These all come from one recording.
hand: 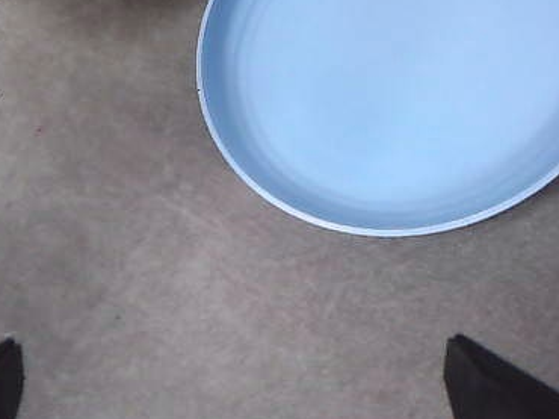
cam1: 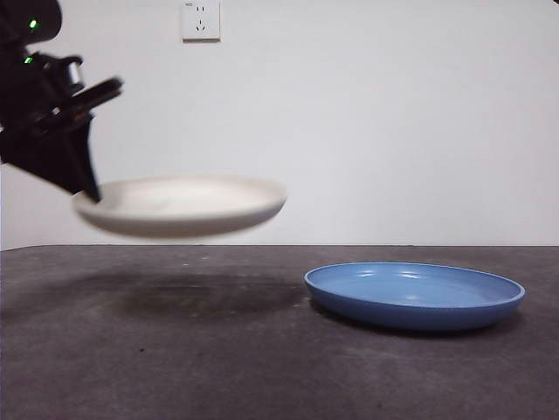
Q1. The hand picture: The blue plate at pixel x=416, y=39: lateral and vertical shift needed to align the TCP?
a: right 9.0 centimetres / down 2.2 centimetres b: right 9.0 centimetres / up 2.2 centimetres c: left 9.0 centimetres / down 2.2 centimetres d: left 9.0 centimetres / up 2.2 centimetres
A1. b

